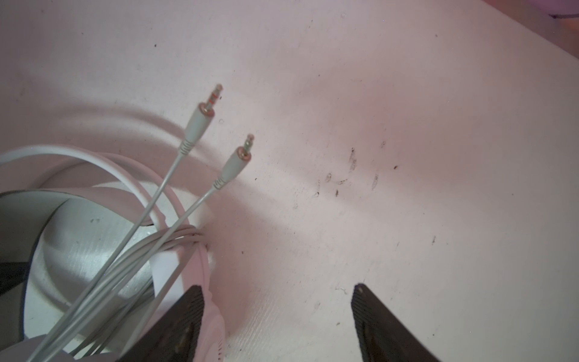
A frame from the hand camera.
* **range the point at (201, 186) to the point at (334, 145) (millimetres):** 119
* **distance between the point at (457, 122) and the point at (141, 55) (millimetres):** 268
* **viewer distance to the point at (334, 145) (millimetres):** 173
* **sensor-to-point at (201, 186) distance (millimetres):** 175
* **measured distance the point at (462, 74) to the point at (214, 166) (millimetres):** 221
* **camera depth of the point at (457, 122) (millimetres):** 172
* **depth to the point at (214, 166) (millimetres):** 174
* **viewer distance to the point at (272, 152) (millimetres):** 173
